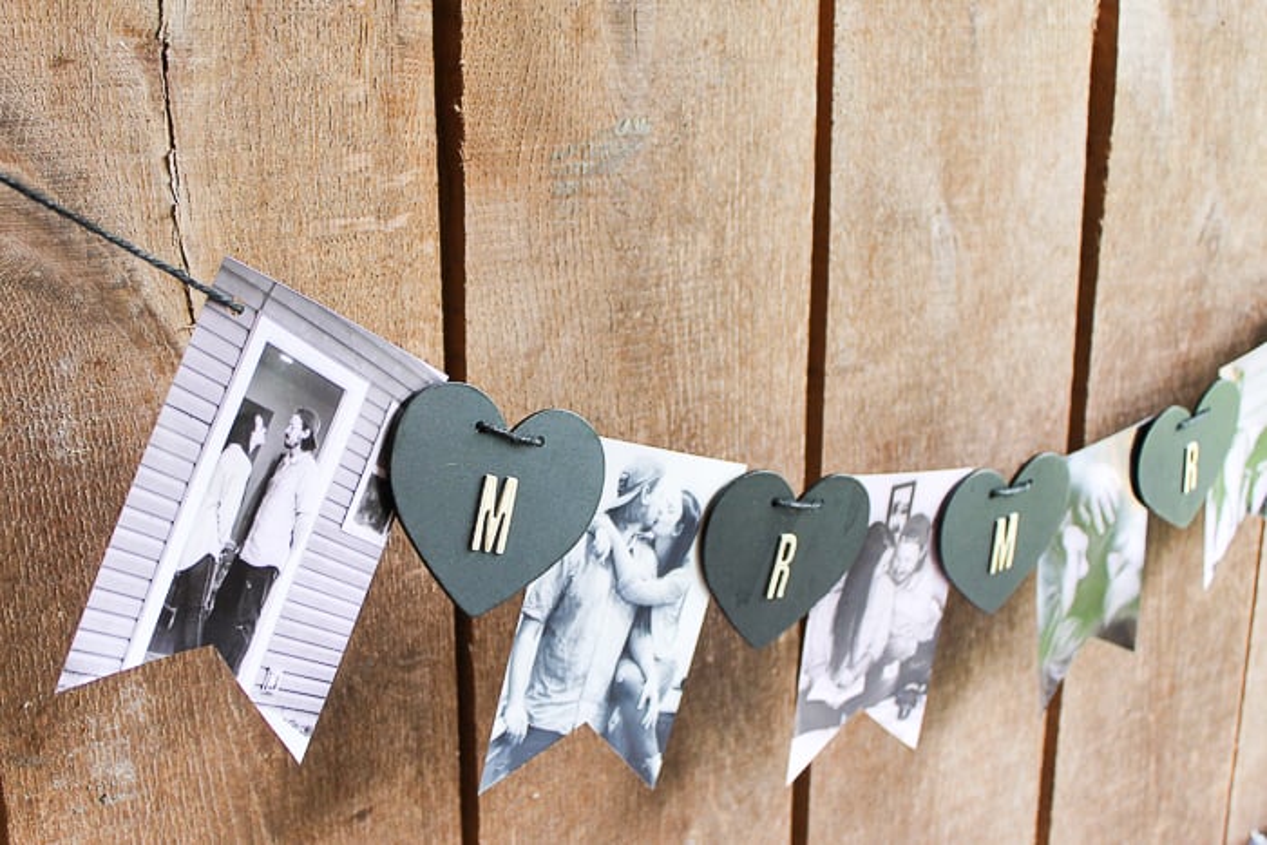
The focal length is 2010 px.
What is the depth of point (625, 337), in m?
0.736
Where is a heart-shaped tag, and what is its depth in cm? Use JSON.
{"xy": [491, 491], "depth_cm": 69.8}
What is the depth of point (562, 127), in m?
0.701
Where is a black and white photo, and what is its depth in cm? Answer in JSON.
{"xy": [254, 503], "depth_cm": 65.9}
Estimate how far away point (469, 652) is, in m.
0.738
